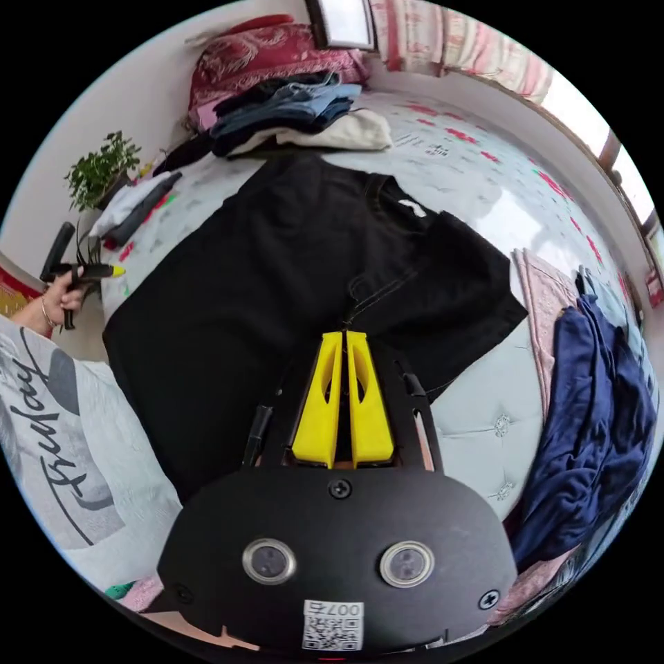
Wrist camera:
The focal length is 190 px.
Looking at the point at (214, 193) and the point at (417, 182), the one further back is the point at (214, 193).
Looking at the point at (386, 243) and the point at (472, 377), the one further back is the point at (386, 243).
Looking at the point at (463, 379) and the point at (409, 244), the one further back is the point at (409, 244).
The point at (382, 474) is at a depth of 4.7 centimetres.
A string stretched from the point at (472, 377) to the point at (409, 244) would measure 22.3 centimetres.
